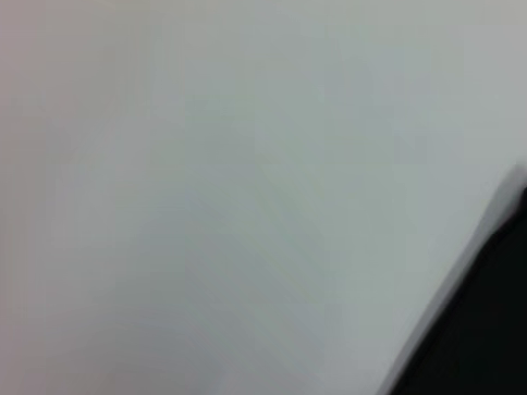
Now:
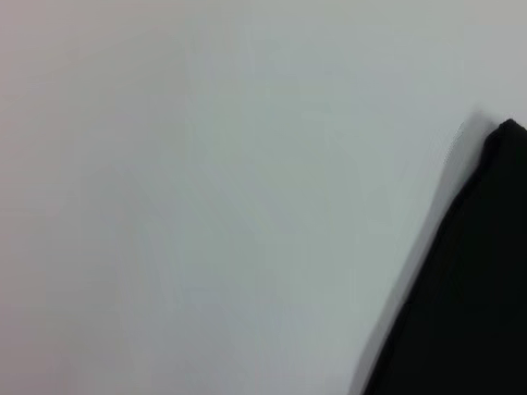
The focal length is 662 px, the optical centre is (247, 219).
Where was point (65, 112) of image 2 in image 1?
[194, 54]
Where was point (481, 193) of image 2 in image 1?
[518, 234]
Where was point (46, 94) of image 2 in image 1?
[180, 32]
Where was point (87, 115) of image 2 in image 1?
[211, 63]
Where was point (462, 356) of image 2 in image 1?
[480, 376]
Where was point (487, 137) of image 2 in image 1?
[526, 188]
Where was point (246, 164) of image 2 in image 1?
[334, 151]
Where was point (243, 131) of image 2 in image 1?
[336, 119]
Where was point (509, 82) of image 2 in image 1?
out of view
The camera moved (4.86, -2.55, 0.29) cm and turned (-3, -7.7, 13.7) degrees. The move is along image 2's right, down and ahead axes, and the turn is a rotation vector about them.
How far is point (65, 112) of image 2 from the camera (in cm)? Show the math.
In image 1: (194, 54)
Lens distortion: small
With the camera's turn undone = (194, 54) rotated by (3, 7.7, -13.7) degrees = (240, 25)
Disparity in x = 240 - 65 = 175 px
Pixels from centre = 240 - 247 = -7 px
Depth = (focal length * move right - pixels from centre * move ahead) / disparity = (662 * 4.86 - (-7) * 0.29) / 175 = (3217.32 - (-2.03)) / 175 = 3219.35 / 175 = 18.4 cm
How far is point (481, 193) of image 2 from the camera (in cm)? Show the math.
In image 1: (518, 234)
Lens distortion: small
With the camera's turn undone = (518, 234) rotated by (3, 7.7, -13.7) degrees = (620, 119)
Disparity in x = 620 - 481 = 139 px
Pixels from centre = 620 - 247 = 373 px
Depth = (focal length * move right - pixels from centre * move ahead) / disparity = (662 * 4.86 - 373 * 0.29) / 139 = (3217.32 - 108.17) / 139 = 3109.15 / 139 = 22.4 cm
